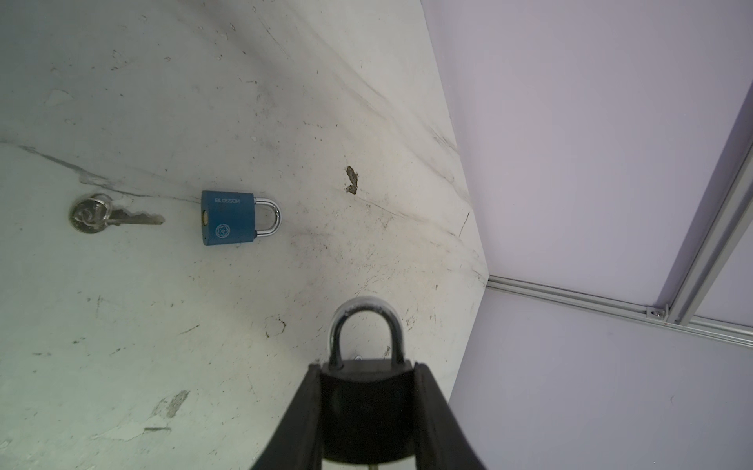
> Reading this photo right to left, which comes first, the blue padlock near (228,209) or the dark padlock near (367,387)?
the dark padlock
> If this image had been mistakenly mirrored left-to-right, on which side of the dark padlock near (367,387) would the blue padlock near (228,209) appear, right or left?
right
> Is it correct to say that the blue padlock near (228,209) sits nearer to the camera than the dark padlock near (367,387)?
no
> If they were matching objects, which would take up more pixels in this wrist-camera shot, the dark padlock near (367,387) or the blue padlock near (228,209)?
the dark padlock
